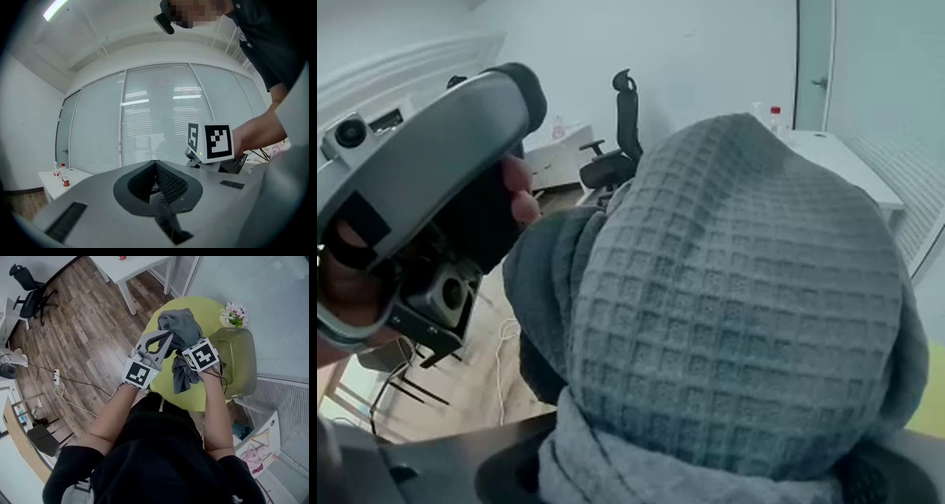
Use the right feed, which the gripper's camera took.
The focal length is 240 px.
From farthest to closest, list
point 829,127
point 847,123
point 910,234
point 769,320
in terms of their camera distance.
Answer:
point 829,127 → point 847,123 → point 910,234 → point 769,320

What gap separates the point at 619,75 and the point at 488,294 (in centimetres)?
215.0

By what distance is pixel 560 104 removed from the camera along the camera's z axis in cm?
255.8

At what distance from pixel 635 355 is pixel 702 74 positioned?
2.57m

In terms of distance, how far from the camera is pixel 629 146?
206.9 centimetres

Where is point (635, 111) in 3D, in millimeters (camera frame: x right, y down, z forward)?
(-2, -1123, 1878)

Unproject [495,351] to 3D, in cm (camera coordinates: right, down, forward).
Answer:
(-100.4, 66.7, 163.0)

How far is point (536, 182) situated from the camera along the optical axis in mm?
3361

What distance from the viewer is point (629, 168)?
7.013 ft

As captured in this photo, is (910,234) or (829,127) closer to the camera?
(910,234)

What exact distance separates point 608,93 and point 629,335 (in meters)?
2.79

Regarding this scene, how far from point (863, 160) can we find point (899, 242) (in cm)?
42.9

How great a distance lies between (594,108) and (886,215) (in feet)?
8.76

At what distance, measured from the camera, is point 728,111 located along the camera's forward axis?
6.785ft

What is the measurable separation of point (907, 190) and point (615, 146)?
264.0 centimetres

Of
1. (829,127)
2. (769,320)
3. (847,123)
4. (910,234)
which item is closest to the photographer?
(769,320)

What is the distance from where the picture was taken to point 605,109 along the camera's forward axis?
8.050 ft

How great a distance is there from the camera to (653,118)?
2.36 metres

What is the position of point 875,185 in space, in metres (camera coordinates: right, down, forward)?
(0.817, -0.276, 0.574)

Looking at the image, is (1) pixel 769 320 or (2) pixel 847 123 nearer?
(1) pixel 769 320

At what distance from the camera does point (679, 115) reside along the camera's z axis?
226.9cm

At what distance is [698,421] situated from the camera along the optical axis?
0.05 m
